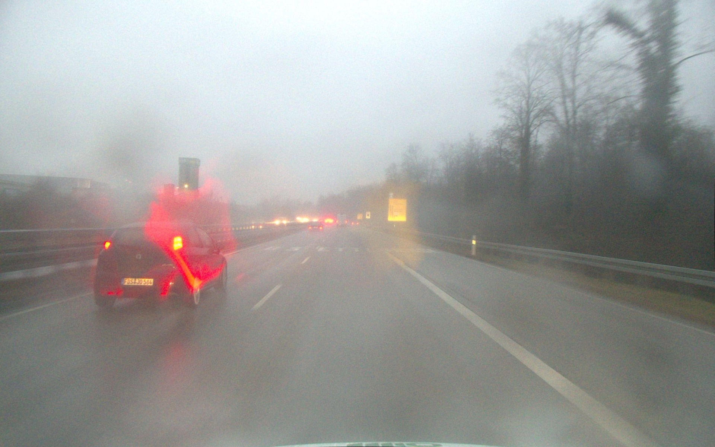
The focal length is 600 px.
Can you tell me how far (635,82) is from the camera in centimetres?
2866

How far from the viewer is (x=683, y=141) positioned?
28.4 m

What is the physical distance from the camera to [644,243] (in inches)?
884

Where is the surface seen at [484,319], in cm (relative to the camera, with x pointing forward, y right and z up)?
(959, 193, -151)

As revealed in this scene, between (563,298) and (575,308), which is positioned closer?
(575,308)

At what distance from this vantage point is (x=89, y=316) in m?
8.31

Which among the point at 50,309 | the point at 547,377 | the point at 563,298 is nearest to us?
the point at 547,377

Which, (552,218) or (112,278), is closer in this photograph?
(112,278)

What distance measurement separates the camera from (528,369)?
6.35m

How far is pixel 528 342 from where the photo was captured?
7675 millimetres

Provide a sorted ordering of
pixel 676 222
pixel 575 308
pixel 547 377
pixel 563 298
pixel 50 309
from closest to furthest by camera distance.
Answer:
pixel 547 377
pixel 50 309
pixel 575 308
pixel 563 298
pixel 676 222

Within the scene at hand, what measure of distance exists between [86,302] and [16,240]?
2932 millimetres

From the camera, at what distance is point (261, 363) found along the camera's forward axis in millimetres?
6448

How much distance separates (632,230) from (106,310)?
70.8 ft

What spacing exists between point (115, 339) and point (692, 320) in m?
9.06

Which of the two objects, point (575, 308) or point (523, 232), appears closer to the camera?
point (575, 308)

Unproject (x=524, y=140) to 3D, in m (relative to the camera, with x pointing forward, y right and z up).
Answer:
(62.30, 16.71, 7.81)

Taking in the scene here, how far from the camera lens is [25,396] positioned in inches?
205

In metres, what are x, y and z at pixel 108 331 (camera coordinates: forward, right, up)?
(8.19, -3.46, -1.45)

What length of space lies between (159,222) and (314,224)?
2365 inches

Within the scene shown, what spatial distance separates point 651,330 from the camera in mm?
8942

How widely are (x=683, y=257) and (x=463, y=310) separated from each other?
42.6 feet

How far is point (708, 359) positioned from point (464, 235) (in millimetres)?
22973
